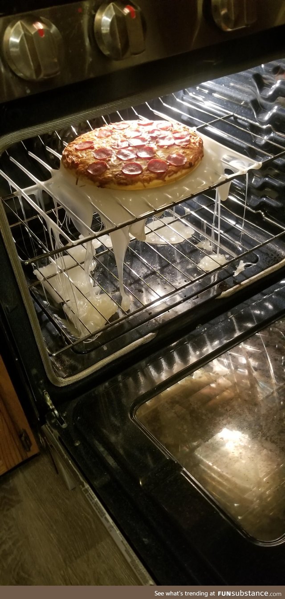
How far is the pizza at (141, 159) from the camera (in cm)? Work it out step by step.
Opposite edges: (61, 154), (203, 154)
Physical size ≈ 32.8 cm
Size in the image = 203 − 61 = 142 px
Focal length ≈ 460 px
Depth = focal length × physical size ÷ size in the image = 460 × 32.8 ÷ 142 = 106.3 cm
